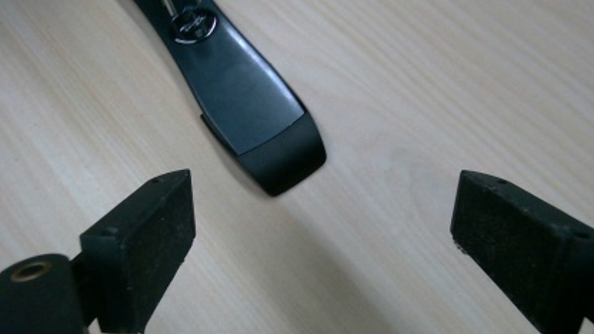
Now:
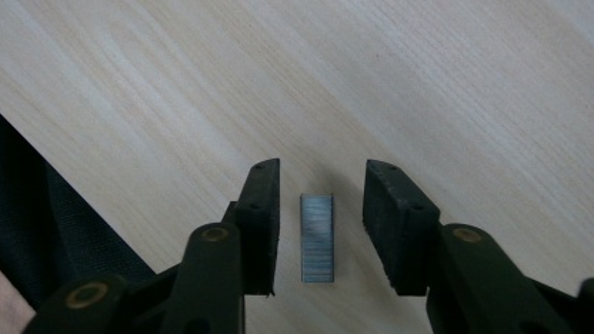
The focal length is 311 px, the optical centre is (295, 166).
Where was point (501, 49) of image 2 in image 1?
out of view
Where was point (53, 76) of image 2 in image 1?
out of view
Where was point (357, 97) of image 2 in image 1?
out of view
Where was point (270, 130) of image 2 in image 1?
out of view
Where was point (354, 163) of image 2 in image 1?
out of view
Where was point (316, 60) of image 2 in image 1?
out of view
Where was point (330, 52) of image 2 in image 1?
out of view
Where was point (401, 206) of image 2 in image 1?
on the gripper
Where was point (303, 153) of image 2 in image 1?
out of view
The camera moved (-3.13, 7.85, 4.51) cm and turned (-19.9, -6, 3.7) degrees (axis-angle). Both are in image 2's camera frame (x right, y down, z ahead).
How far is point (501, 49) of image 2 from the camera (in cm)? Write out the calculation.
Same point in image 1: out of view, so can't triangulate
Estimated depth ~ 12.1 cm
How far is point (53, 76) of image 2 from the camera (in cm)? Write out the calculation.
Same point in image 1: out of view, so can't triangulate
Estimated depth ~ 13.5 cm
